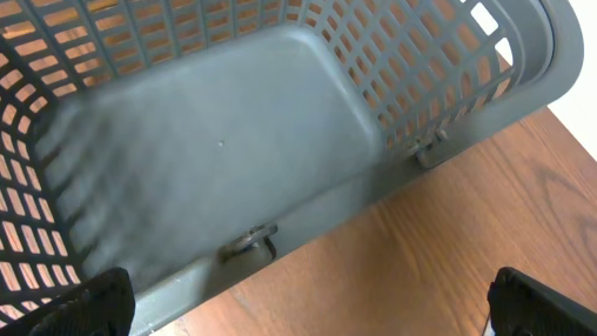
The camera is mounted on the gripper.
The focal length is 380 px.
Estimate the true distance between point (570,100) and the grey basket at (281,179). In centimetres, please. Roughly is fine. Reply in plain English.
From point (570,100) to the grey basket at (281,179) it is 45 cm.
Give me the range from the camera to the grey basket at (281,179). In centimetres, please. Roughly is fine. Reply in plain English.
The range from the camera to the grey basket at (281,179) is 45 cm.
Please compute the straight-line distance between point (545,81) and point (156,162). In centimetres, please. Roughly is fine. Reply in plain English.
The straight-line distance between point (545,81) and point (156,162) is 37 cm.
